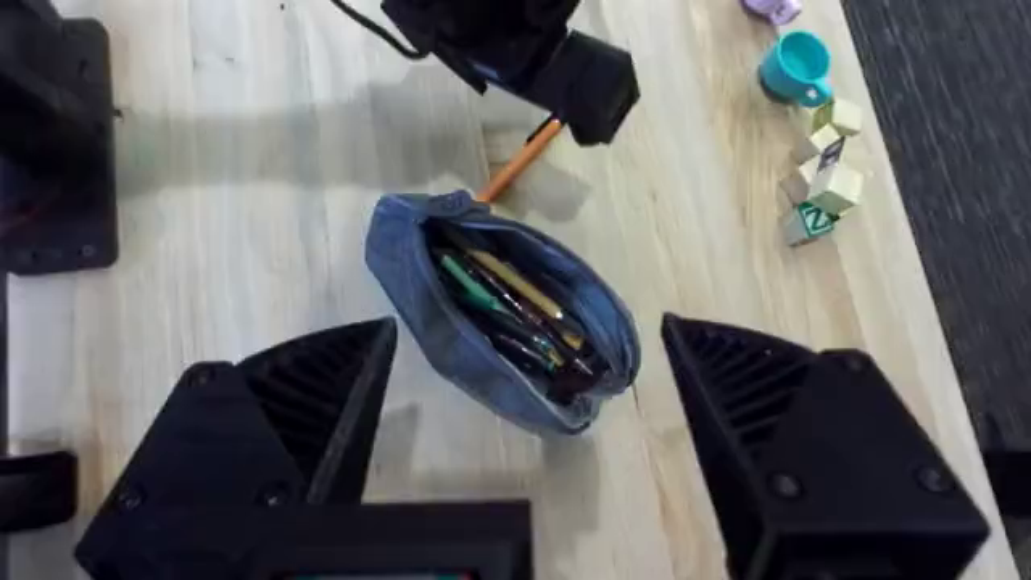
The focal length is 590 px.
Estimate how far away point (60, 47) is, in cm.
44.1
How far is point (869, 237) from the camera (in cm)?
56.4
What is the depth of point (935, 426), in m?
0.532
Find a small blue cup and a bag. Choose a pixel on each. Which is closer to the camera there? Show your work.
Small blue cup: pixel (796, 63), depth ≈ 57.4 cm
Bag: pixel (463, 356), depth ≈ 39.7 cm
Comparison: 39.7 < 57.4
Closer: bag
